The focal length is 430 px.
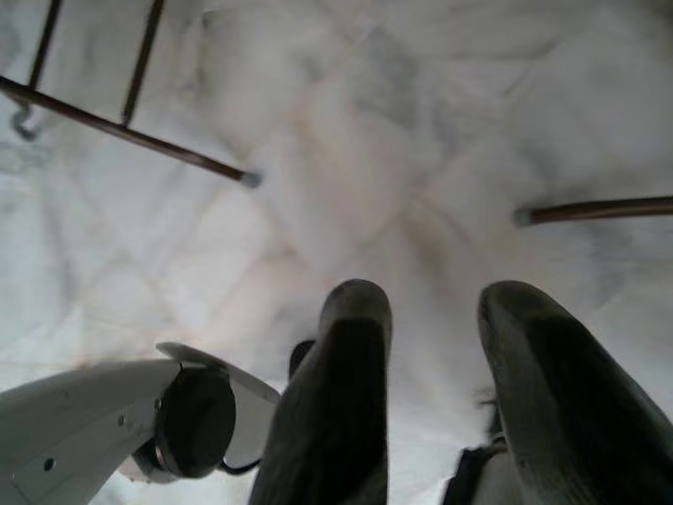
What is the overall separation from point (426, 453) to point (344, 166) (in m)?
0.44

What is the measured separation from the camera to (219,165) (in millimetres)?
691

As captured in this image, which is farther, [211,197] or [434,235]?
[211,197]

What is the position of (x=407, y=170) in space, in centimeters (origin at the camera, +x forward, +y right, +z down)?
(63.8, 10.6, -12.0)

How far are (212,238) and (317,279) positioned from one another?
0.641 feet

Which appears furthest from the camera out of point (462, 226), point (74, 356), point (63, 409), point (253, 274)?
point (74, 356)

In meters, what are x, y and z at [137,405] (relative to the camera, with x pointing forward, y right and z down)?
(0.274, -0.130, 0.100)

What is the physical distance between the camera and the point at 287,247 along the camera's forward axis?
68.0 cm

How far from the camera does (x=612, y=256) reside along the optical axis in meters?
0.58

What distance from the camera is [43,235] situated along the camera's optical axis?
82.0 cm

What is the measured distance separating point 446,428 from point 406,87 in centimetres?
51.0

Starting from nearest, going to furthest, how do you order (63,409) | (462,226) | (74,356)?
(63,409) < (462,226) < (74,356)

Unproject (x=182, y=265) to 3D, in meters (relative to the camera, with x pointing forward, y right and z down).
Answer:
(0.728, -0.267, 0.026)

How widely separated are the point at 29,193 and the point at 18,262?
139 mm

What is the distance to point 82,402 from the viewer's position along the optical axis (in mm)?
243

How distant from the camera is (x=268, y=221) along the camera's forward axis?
0.69 metres

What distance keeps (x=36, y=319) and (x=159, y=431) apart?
69.6 centimetres

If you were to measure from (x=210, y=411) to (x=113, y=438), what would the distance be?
0.292 feet

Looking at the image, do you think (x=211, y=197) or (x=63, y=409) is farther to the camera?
(x=211, y=197)

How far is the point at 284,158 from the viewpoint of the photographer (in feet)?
2.27

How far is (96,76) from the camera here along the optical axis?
2.653 feet

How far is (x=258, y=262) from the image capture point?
0.69m
